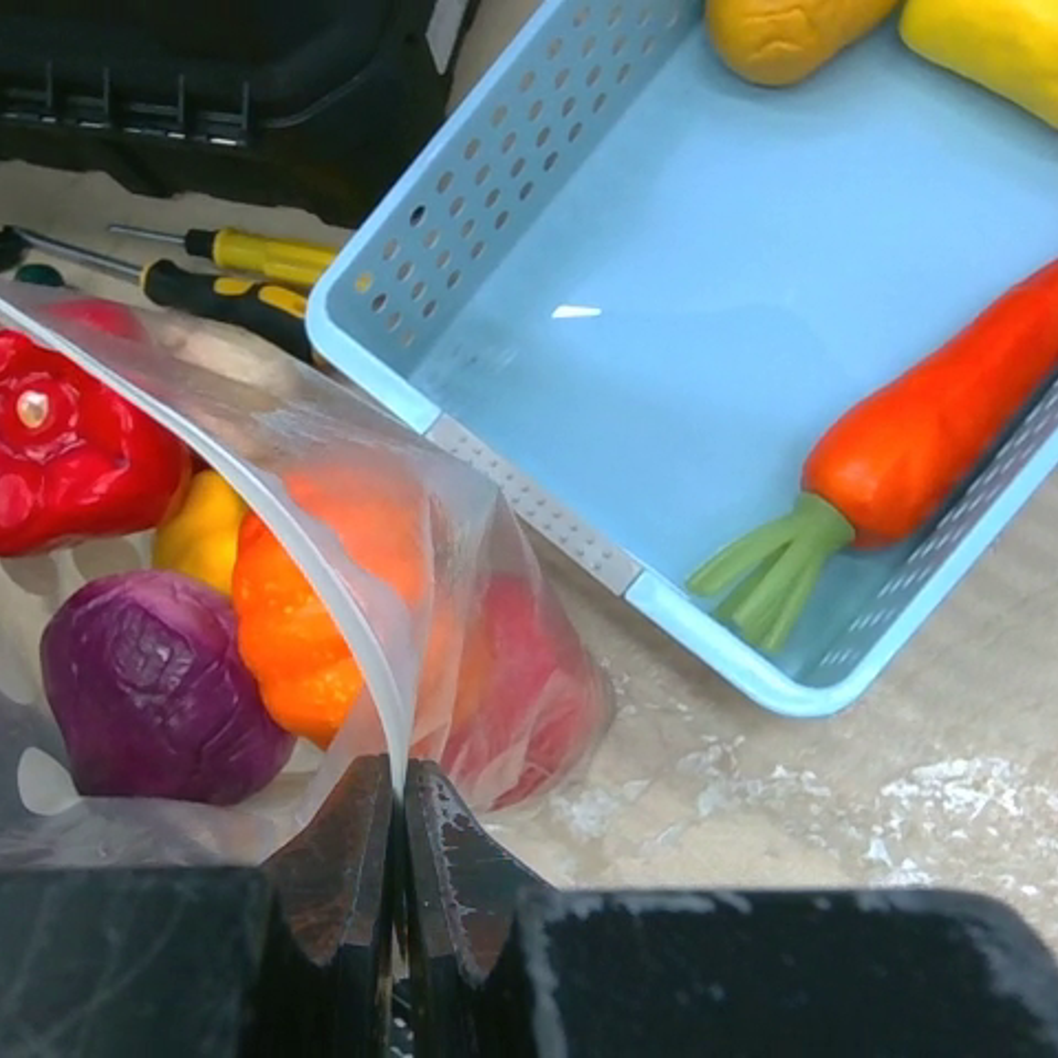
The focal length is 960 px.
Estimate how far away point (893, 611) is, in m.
0.267
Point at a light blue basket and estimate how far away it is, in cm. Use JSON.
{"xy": [666, 254], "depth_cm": 37.3}
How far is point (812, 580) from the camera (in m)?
0.309
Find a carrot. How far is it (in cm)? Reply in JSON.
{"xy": [893, 457], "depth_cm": 30.2}
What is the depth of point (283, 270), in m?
0.403
